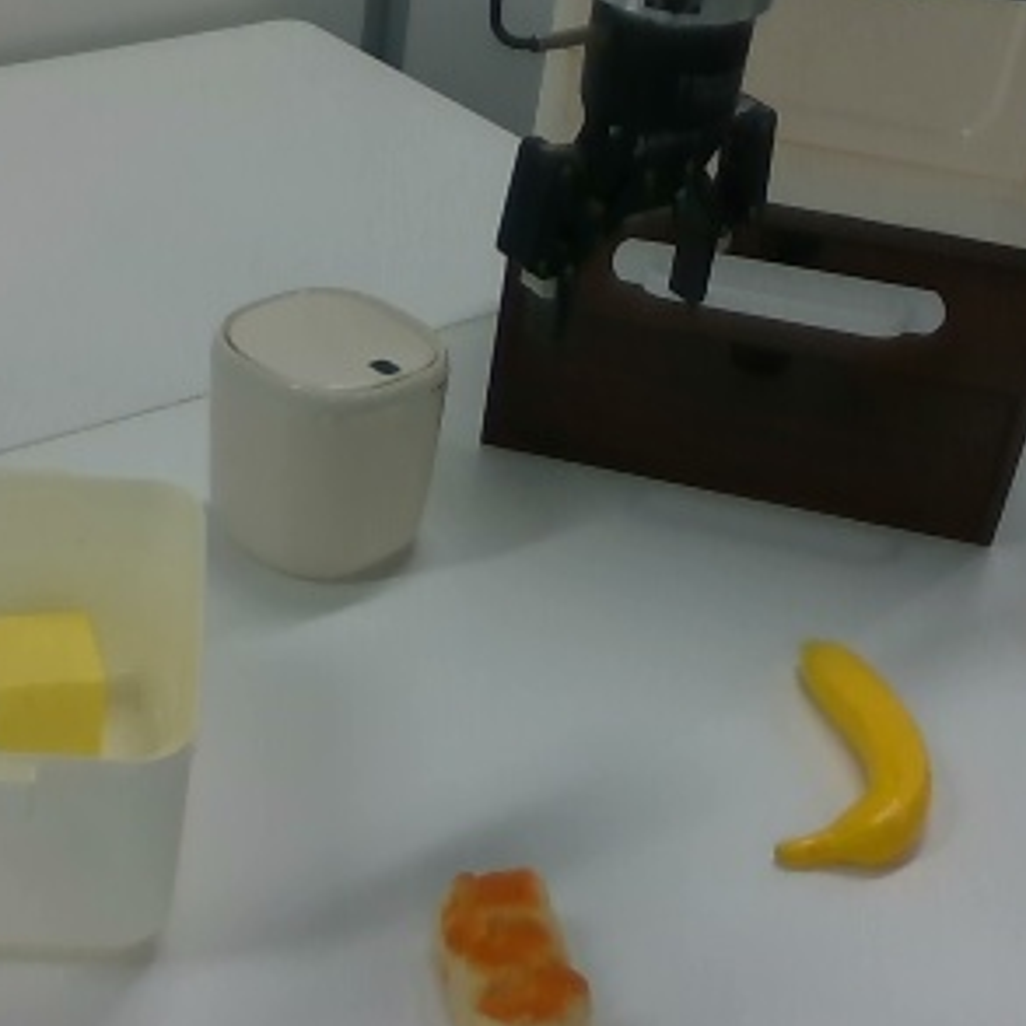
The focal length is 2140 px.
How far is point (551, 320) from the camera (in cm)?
104.3
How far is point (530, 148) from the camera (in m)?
0.992
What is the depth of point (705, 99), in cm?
97.4
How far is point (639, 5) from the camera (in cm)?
94.5
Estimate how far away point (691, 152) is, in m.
1.019
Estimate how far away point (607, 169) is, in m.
1.001
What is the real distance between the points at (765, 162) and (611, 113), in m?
0.113
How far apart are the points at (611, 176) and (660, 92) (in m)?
0.051
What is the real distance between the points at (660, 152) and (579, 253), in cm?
6.1
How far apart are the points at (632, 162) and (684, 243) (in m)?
0.093
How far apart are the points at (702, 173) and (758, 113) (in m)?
0.046
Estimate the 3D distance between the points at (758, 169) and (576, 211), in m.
0.106
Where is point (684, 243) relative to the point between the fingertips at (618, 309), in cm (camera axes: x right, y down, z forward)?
3.5, -3.5, 1.1
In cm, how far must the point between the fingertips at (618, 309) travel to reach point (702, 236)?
5.6
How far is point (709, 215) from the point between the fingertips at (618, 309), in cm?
6.6
